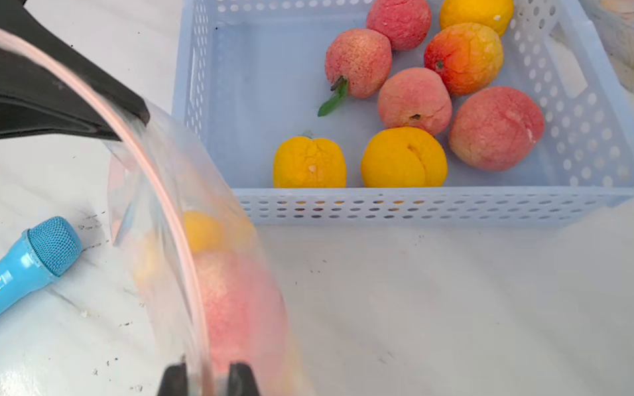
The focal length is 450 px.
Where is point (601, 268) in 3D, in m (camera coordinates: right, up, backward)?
(0.212, -0.047, -0.424)

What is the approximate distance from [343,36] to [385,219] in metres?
0.164

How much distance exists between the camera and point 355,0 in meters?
0.481

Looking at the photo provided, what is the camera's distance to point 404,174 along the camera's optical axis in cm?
37.7

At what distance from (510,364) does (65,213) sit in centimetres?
38.5

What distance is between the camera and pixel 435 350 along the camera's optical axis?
38.5 centimetres

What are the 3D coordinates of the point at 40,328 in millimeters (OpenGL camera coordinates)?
(-236, -107, -350)

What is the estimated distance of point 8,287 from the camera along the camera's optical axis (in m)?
0.329

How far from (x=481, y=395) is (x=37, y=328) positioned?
350mm

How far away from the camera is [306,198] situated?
13.55 inches

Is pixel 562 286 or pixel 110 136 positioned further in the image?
pixel 562 286

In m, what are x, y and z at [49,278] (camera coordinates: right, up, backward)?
(-0.225, -0.066, -0.343)

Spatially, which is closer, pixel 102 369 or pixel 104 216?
pixel 102 369

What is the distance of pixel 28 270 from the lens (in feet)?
1.082

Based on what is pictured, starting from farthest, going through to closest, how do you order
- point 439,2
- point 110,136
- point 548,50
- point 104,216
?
point 439,2
point 548,50
point 104,216
point 110,136

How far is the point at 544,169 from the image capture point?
0.453m

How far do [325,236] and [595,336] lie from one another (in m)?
0.200

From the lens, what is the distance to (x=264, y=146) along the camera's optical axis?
1.423ft

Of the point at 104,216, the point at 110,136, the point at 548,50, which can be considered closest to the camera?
the point at 110,136

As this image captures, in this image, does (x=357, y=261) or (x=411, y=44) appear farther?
(x=411, y=44)

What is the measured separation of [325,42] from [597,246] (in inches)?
11.34

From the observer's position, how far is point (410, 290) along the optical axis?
400mm

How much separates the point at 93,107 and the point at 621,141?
390 mm
